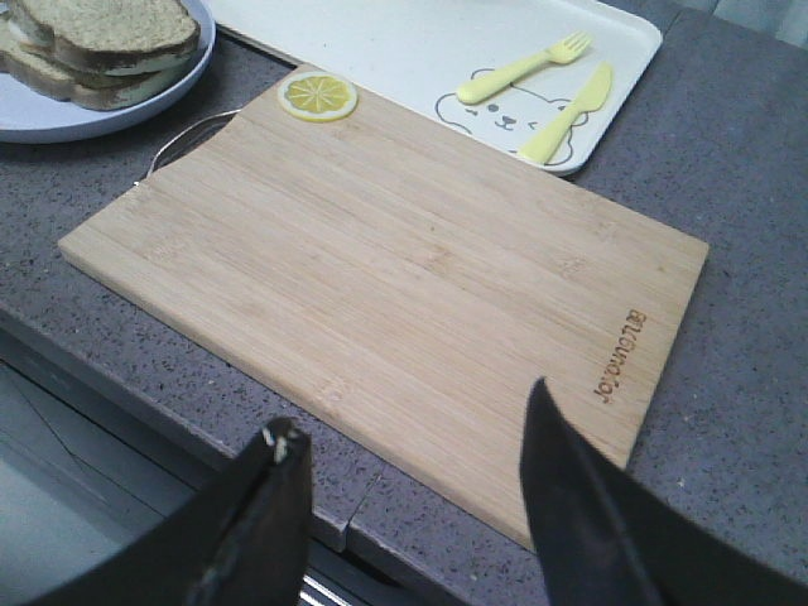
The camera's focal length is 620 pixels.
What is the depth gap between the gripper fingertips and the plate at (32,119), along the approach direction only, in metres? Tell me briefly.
0.358 metres forward.

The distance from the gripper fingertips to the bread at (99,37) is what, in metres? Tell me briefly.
Approximately 0.420 metres.

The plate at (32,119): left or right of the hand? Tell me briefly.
left

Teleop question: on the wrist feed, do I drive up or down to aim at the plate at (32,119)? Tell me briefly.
The answer is up.

